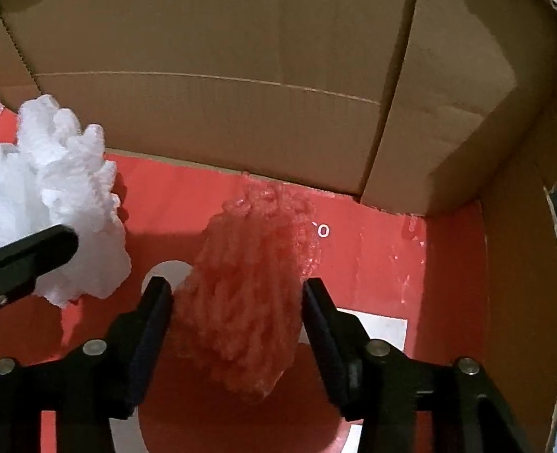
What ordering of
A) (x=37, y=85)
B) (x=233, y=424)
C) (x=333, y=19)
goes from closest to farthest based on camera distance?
(x=333, y=19) → (x=233, y=424) → (x=37, y=85)

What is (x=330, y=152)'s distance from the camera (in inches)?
6.02

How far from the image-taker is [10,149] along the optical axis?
98mm

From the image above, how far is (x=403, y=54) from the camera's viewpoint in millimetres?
99

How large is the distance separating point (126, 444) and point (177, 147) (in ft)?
0.542

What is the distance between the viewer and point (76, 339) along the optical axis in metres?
0.134

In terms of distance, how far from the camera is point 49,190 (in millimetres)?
99

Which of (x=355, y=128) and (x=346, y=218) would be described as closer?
(x=355, y=128)

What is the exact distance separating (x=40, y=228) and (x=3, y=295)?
0.036m

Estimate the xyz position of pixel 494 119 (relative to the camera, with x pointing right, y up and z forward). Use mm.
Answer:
(93, 42, 107)

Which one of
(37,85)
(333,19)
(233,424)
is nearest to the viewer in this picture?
(333,19)

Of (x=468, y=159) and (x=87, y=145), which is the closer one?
(x=87, y=145)

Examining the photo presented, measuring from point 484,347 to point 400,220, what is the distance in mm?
86

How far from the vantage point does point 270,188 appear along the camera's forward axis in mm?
178

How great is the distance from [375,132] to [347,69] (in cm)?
3.4

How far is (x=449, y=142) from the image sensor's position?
125mm

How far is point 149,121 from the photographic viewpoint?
6.43 inches

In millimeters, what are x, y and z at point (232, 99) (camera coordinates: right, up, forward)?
(-20, 59, 138)

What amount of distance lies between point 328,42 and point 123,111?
122 mm

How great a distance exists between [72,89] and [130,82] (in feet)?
0.157

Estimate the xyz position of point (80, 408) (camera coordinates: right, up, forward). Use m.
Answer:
(-0.035, -0.035, 0.044)

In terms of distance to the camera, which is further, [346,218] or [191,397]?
[346,218]

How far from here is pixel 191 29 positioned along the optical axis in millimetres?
108
